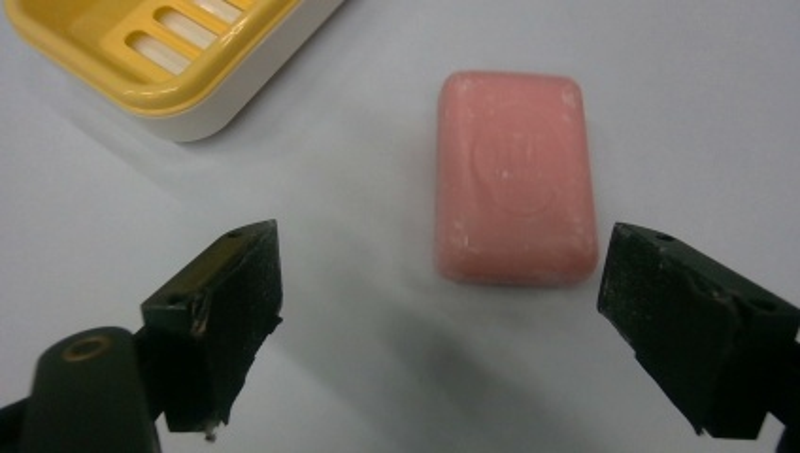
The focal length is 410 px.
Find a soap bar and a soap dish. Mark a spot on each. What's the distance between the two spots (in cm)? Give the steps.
Soap bar: at (516, 176), depth ≈ 13.9 cm
Soap dish: at (161, 57), depth ≈ 17.7 cm
Difference across the image ≈ 15.3 cm
Depth difference = 17.7 − 13.9 = 3.8 cm
Distance = √(difference across the image² + depth difference²) = √(15.3² + 3.8²) = 15.8 cm
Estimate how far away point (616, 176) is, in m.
0.175
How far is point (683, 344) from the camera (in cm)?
7.0
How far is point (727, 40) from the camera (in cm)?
20.2
